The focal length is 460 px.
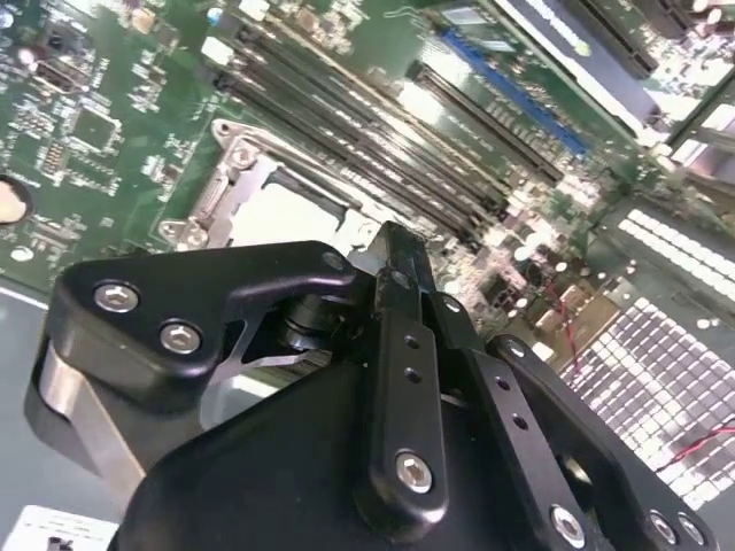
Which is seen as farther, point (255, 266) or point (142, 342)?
point (255, 266)

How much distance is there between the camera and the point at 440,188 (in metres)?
0.227

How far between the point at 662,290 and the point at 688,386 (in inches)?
1.92

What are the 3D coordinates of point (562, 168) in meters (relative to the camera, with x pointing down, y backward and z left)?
(-0.054, -0.234, -0.102)

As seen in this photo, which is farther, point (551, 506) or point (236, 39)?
point (236, 39)

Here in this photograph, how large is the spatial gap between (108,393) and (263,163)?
15.5 cm

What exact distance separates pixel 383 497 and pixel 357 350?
45mm

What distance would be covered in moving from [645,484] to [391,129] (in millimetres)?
170

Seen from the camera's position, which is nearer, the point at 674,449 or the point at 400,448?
the point at 400,448

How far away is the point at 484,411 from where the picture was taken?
0.274ft

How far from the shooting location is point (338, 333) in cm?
11.3

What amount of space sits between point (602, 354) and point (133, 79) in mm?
258

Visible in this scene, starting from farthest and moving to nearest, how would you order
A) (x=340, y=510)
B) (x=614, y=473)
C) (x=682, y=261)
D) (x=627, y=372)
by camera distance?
(x=627, y=372)
(x=682, y=261)
(x=614, y=473)
(x=340, y=510)

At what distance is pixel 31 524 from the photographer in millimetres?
152

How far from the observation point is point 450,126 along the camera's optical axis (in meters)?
0.216

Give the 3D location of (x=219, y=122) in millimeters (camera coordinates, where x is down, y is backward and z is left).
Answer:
(-67, -201, 65)

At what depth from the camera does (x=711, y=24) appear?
0.684 feet

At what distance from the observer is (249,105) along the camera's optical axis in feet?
0.649

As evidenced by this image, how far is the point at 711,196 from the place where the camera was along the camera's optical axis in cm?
20.3

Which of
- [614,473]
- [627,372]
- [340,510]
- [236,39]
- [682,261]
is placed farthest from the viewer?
[627,372]

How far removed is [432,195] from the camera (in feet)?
0.747

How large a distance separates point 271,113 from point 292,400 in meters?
0.158

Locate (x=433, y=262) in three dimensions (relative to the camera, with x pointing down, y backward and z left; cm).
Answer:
(-0.6, -25.0, -3.7)
